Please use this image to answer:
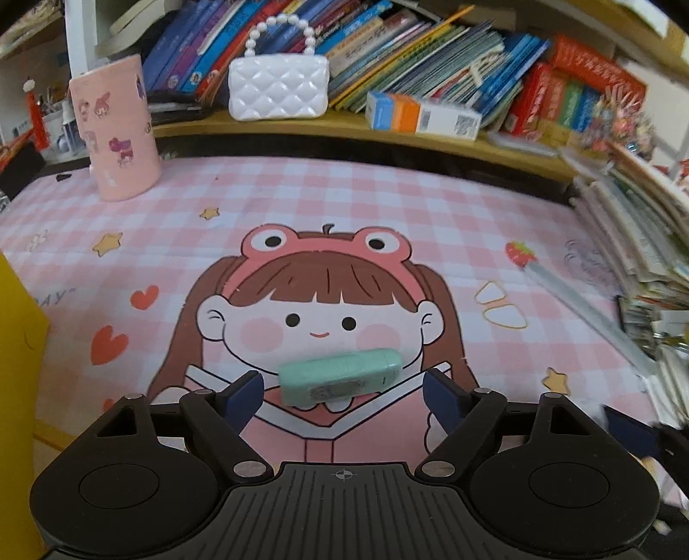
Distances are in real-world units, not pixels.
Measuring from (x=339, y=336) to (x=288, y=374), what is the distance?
0.05 m

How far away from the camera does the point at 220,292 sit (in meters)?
0.22

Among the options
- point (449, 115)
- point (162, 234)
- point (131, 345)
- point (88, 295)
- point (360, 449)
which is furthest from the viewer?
point (449, 115)

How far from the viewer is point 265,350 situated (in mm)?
195

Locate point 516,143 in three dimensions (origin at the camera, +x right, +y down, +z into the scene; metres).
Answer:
(0.244, -0.221, 0.375)

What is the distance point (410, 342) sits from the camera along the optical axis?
0.21 meters

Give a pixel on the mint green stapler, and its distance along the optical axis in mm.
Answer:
(340,377), 163 mm

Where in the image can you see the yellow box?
(20, 345)

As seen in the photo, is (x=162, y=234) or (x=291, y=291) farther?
(x=162, y=234)

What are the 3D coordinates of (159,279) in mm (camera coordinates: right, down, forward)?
(-148, -14, 225)

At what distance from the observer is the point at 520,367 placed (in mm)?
199

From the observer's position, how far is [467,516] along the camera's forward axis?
45 millimetres

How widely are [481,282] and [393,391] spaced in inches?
5.03

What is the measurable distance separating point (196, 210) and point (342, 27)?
0.982 feet

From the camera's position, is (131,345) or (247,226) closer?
(131,345)

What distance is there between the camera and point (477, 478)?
0.179 feet

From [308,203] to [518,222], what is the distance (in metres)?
0.23

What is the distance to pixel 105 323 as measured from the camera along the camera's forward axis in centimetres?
19.2

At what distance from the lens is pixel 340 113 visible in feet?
1.27
